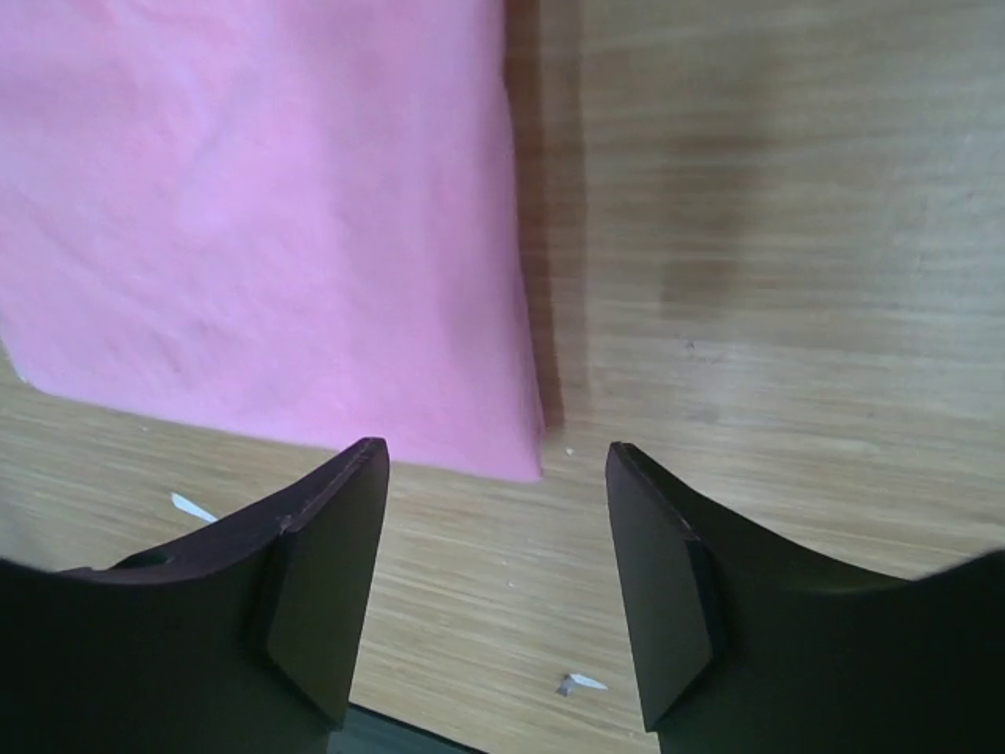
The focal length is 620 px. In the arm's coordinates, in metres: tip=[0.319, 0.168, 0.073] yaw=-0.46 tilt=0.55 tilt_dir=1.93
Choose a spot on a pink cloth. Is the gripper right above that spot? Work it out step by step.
Pink cloth: pixel (259, 215)
Spot straight below the gripper: (570, 351)
Gap right in the picture ≈ -0.105 m
Gap up in the picture ≈ 0.035 m
Picture right, in the arm's axes = (cos(yaw), sin(yaw)) = (cos(-0.46), sin(-0.46)) = (0.896, -0.444)
Picture up, in the arm's axes = (-sin(yaw), cos(yaw)) = (0.444, 0.896)
Move = gap right * picture right + gap up * picture up = -0.105 * (0.896, -0.444) + 0.035 * (0.444, 0.896) = (-0.079, 0.078) m
New position = tip + move = (0.319, 0.168) + (-0.079, 0.078) = (0.240, 0.246) m
Distance to move = sqrt((-0.079)^2 + 0.078^2) = 0.111 m
Lined up (within 0.02 m)? 0.111 >= 0.02, so no
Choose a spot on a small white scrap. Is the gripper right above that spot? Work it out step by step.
Small white scrap: pixel (182, 503)
Spot straight below the gripper: (570, 351)
Gap right in the picture ≈ -0.220 m
Gap up in the picture ≈ -0.142 m
Picture right, in the arm's axes = (cos(yaw), sin(yaw)) = (cos(-0.46), sin(-0.46)) = (0.896, -0.444)
Picture up, in the arm's axes = (-sin(yaw), cos(yaw)) = (0.444, 0.896)
Move = gap right * picture right + gap up * picture up = -0.220 * (0.896, -0.444) + (-0.142) * (0.444, 0.896) = (-0.260, -0.030) m
New position = tip + move = (0.319, 0.168) + (-0.260, -0.030) = (0.059, 0.138) m
Distance to move = sqrt((-0.260)^2 + (-0.030)^2) = 0.262 m
Lined up (within 0.02 m)? 0.262 >= 0.02, so no
